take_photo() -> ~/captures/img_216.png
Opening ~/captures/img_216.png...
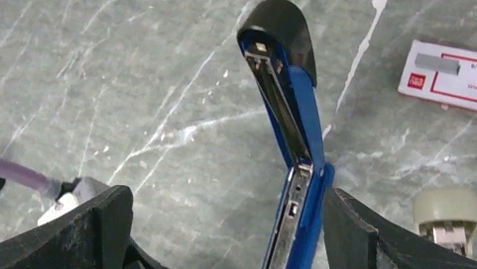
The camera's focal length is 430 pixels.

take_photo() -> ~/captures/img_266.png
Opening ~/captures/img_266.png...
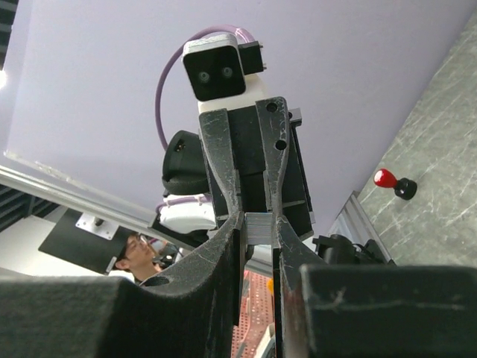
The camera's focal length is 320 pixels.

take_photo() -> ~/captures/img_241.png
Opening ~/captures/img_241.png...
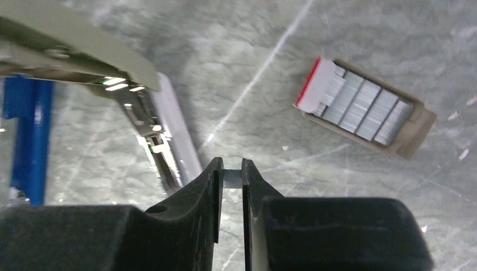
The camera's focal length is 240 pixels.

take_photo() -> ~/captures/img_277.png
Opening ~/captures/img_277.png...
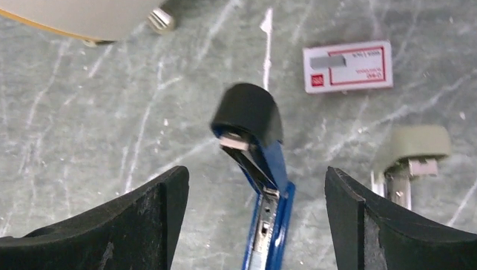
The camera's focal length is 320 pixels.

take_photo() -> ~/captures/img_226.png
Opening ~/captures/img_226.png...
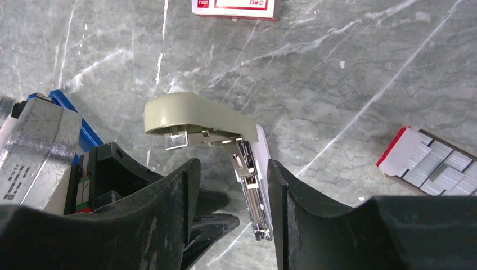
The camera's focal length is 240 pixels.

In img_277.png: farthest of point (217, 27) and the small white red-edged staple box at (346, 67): point (217, 27)
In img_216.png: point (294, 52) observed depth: 20 centimeters
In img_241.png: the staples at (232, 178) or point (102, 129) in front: the staples at (232, 178)
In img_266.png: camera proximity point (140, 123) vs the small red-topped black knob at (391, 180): the small red-topped black knob at (391, 180)
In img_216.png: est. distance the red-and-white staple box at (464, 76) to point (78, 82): 35 centimeters
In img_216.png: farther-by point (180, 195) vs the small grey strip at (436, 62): 10 centimeters
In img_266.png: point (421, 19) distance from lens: 65 centimeters
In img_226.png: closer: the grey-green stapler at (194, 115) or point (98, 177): the grey-green stapler at (194, 115)
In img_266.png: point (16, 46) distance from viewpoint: 76 centimeters
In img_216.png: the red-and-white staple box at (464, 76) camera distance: 28 centimeters
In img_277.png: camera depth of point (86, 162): 36 centimeters
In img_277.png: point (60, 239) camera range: 7 centimeters
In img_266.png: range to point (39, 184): 86 centimeters
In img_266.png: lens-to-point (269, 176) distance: 19 centimeters
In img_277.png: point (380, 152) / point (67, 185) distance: 33 centimeters
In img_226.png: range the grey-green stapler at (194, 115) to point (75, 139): 6 centimeters
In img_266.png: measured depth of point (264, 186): 22 centimeters
